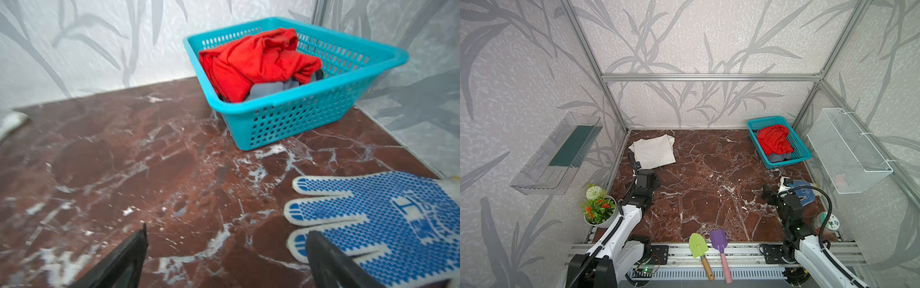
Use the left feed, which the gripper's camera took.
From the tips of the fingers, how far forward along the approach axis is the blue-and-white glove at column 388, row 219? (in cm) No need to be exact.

6

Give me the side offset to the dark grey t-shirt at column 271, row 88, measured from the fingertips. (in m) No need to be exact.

right: 0.07

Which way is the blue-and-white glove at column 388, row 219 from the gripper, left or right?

right

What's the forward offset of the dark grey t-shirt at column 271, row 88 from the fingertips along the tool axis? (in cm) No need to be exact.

17

